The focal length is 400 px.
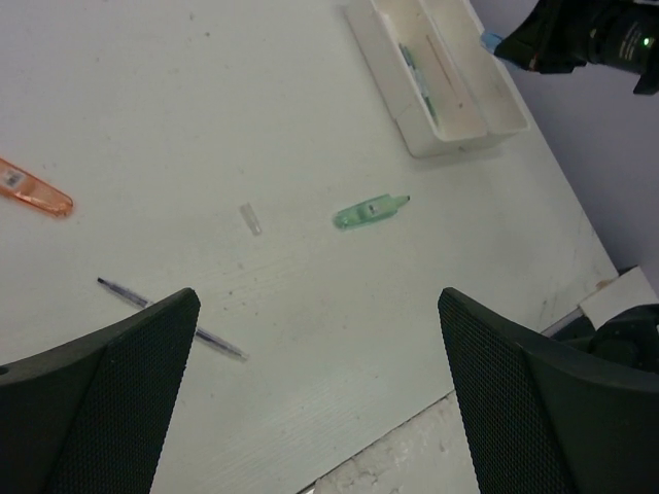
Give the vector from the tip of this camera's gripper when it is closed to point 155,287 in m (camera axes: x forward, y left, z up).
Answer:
(0.207, 0.152, -0.009)

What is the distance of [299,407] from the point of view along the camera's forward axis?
0.374 m

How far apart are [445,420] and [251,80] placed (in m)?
0.443

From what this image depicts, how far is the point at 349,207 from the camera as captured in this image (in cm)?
47.3

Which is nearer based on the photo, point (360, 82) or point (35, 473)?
point (35, 473)

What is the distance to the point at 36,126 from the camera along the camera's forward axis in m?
0.357

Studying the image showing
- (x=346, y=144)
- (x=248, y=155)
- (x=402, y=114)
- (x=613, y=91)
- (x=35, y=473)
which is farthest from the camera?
(x=613, y=91)

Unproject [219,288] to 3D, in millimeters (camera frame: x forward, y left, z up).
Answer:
(379, 110, -37)

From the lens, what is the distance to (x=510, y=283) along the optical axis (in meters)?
0.545

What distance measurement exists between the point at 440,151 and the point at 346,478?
407 mm

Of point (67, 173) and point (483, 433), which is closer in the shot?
point (483, 433)

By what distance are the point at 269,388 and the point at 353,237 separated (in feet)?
0.619

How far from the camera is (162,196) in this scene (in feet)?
1.262

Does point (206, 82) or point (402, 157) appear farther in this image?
point (402, 157)

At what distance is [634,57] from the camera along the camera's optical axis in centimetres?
36.5

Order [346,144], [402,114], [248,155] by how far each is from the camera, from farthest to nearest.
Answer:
1. [402,114]
2. [346,144]
3. [248,155]

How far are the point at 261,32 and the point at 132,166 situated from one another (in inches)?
9.90

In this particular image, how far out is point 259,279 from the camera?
0.399 meters

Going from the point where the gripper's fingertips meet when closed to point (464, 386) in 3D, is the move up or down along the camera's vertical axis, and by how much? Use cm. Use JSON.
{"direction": "down", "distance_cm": 1.8}

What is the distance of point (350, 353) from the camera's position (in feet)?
1.356

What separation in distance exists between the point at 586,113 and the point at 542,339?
737mm

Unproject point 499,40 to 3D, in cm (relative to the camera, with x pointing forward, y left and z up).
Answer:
(52.4, -21.6, 27.6)

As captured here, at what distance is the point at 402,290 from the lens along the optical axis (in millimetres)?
466

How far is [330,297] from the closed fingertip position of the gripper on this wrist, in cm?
27.8

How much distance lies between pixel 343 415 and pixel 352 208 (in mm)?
223

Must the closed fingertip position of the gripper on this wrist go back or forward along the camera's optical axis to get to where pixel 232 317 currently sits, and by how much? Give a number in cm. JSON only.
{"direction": "forward", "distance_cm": 22.7}

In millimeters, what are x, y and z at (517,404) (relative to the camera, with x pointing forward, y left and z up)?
(89, -40, -34)
